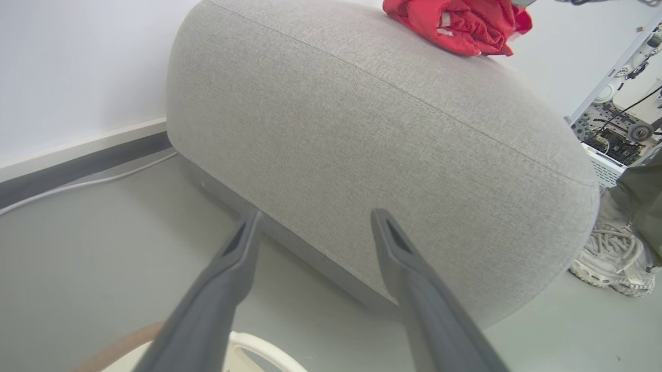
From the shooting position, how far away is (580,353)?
53.0 centimetres

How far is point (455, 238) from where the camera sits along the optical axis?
272 millimetres

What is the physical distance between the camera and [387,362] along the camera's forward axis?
1.311 ft

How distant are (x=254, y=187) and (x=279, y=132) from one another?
9.5 cm

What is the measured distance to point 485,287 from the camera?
0.280 m

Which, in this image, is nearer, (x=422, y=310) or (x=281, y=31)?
(x=422, y=310)

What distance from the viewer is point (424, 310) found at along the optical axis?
69mm

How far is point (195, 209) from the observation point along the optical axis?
502 millimetres

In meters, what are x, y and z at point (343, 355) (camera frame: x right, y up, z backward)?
(0.019, -0.247, -0.384)

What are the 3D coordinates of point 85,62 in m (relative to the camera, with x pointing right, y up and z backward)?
(-0.374, 0.189, -0.393)

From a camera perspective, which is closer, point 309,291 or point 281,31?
point 281,31

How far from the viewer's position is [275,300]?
414mm

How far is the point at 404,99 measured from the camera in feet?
0.892

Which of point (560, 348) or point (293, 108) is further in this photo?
point (560, 348)

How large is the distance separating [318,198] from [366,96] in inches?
4.97

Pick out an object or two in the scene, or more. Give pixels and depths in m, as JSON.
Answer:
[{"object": "seat", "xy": [355, 124], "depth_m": 0.283}, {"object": "clothing", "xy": [454, 12], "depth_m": 0.358}]

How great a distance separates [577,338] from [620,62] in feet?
4.518

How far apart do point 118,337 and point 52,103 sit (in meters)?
0.357
